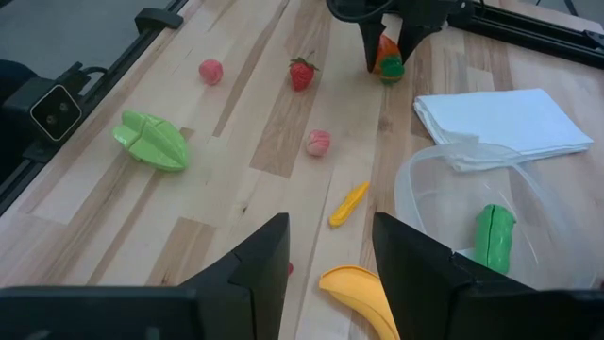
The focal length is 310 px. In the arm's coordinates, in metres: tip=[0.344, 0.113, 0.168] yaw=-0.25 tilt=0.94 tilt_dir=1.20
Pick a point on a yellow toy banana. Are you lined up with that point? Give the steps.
Yellow toy banana: pixel (351, 283)
Going straight down, the gripper lands at: (279, 308)
Offset right in the picture ~ 0.058 m
Offset up in the picture ~ 0.018 m
Picture right, in the arm's axes = (cos(yaw), sin(yaw)) = (cos(-0.25), sin(-0.25)) = (0.969, -0.247)
Picture up, in the arm's axes = (-sin(yaw), cos(yaw)) = (0.247, 0.969)
Move = offset right * picture right + offset up * picture up = 0.058 * (0.969, -0.247) + 0.018 * (0.247, 0.969) = (0.061, 0.003) m
Goal = tip + move = (0.344, 0.113) + (0.061, 0.003) = (0.405, 0.116) m
Length of the move = sqrt(0.061**2 + 0.003**2) = 0.061 m
Lined up (within 0.02 m)? 0.061 >= 0.02, so no
